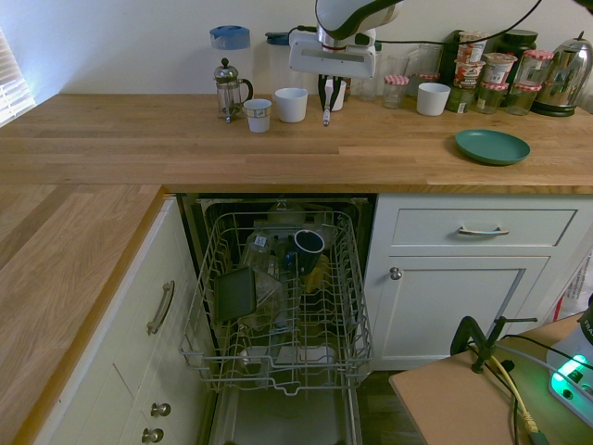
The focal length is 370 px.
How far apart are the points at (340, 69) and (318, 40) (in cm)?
8.3
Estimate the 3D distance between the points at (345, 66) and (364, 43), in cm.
7.0
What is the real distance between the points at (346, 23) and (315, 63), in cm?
21.9
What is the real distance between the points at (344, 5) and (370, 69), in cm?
23.5
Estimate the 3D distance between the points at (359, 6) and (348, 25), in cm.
3.6
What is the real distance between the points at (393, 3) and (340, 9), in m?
0.09
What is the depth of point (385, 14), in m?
0.67
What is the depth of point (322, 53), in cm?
82.4
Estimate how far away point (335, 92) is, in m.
0.89
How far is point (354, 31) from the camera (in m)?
0.64
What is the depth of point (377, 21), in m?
0.67
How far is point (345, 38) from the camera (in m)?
0.66
